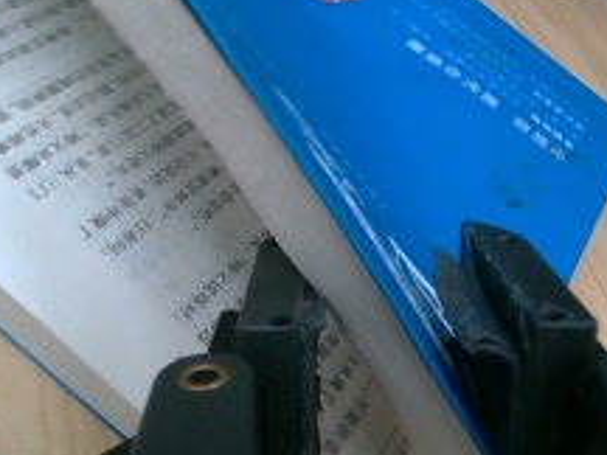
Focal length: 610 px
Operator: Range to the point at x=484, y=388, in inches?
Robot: 3.1 inches
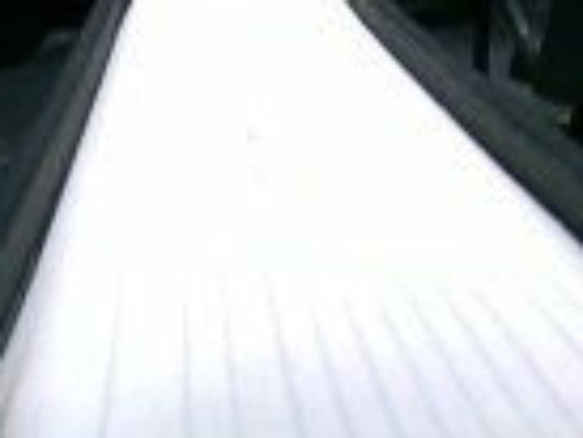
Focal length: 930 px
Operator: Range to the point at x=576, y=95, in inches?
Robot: 57.2 inches
